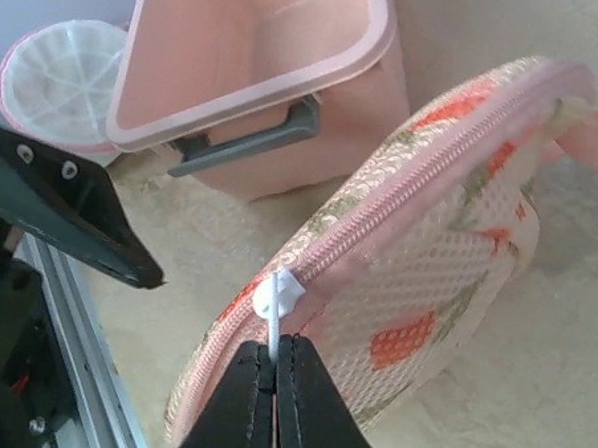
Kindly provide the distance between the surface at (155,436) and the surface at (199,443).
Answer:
388 millimetres
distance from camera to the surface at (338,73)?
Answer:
289 millimetres
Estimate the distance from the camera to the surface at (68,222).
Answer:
156 millimetres
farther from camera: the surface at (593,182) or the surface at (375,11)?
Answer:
the surface at (593,182)
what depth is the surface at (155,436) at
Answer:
410 millimetres
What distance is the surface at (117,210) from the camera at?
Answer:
193 millimetres
